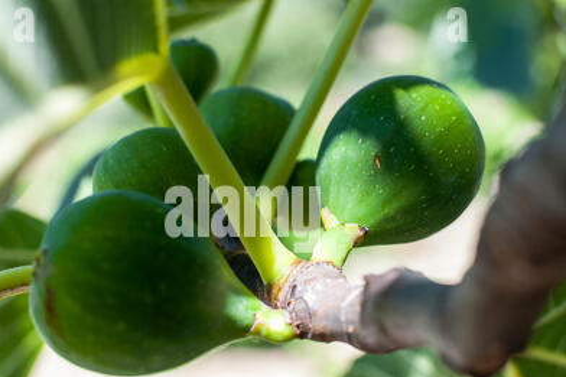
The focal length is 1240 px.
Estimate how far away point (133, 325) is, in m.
0.223
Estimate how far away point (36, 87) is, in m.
0.199
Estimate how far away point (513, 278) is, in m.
0.166
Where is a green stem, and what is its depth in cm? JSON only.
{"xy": [224, 175], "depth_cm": 23.6}
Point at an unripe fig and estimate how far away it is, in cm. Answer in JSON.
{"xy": [132, 289], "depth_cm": 22.3}
